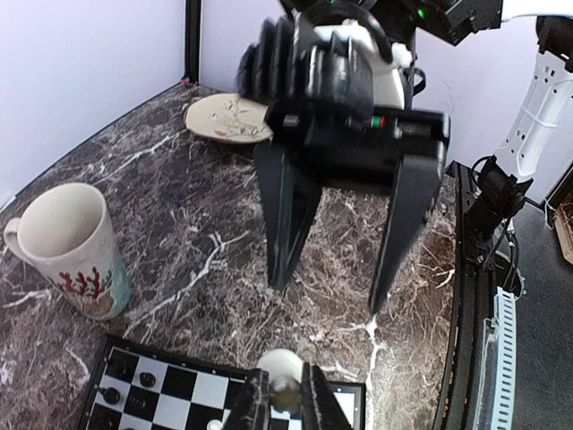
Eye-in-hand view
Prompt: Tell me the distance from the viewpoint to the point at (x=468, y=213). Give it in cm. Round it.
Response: Around 49 centimetres.

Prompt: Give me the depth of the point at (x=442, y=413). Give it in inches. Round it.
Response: The depth is 11 inches.

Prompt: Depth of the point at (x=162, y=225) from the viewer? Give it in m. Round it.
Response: Its depth is about 0.41 metres.

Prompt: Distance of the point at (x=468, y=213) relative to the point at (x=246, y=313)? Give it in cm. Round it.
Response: About 43 centimetres apart.

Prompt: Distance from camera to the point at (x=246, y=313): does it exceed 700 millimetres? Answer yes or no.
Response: no

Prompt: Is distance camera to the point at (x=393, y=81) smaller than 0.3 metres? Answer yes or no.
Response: yes

